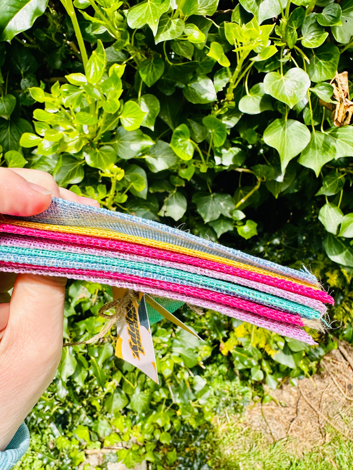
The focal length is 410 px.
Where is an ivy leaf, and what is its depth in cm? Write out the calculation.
Position in the image: (287, 138)
Opposite edges: (279, 119), (294, 157)
Size in the image = √((294 − 279)² + (157 − 119)²) = 41 px
Real size ≈ 4.8 cm
Depth = focal length × real size ÷ size in the image = 410 × 4.8 ÷ 41 = 48.0 cm
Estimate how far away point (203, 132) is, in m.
0.521
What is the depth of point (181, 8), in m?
0.421
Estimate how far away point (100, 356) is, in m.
0.670
